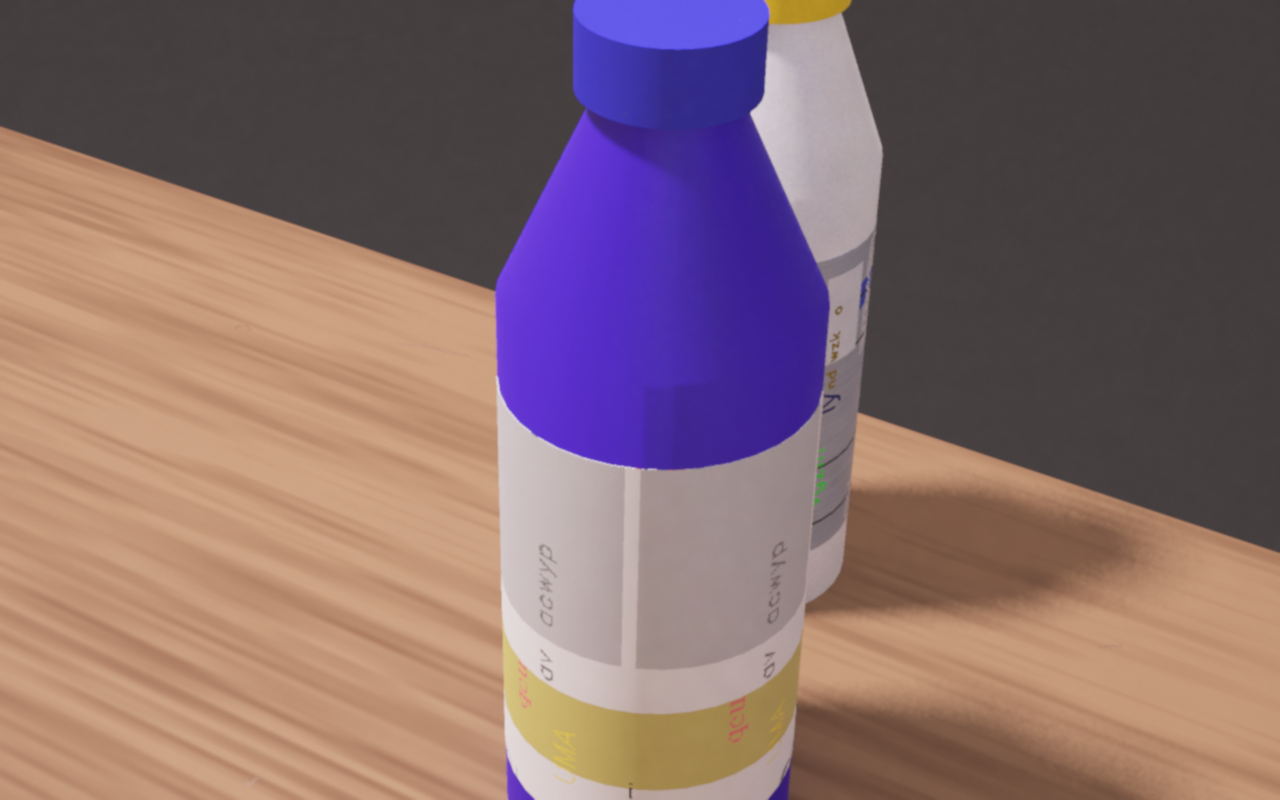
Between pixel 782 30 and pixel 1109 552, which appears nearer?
pixel 782 30

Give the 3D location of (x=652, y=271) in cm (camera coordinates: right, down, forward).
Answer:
(0.2, -2.0, 30.4)

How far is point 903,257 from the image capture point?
7.225 feet

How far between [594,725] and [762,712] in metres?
0.03

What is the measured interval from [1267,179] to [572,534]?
2208 millimetres

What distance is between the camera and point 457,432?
1.629 ft

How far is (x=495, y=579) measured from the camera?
448 mm

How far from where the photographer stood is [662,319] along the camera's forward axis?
305mm

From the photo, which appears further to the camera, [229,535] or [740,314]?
[229,535]

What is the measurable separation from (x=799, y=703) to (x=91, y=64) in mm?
2350

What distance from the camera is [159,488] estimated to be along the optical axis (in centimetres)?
47.4

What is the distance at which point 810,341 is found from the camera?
0.32m

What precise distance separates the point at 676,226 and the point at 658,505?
0.05 metres

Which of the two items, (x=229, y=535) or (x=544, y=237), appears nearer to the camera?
(x=544, y=237)

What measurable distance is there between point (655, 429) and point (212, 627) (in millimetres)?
161

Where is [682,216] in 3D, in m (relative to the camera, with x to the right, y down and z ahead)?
(0.007, -0.028, 0.303)

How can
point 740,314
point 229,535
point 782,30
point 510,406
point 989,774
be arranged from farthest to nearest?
point 229,535 → point 989,774 → point 782,30 → point 510,406 → point 740,314

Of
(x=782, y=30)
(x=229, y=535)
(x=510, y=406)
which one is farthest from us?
(x=229, y=535)

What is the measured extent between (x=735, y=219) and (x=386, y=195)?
2.03 metres

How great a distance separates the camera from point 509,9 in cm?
276.6

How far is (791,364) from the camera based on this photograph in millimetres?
316

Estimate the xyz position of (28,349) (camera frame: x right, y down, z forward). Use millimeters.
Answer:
(-162, -13, 525)

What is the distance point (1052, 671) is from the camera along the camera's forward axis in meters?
0.43
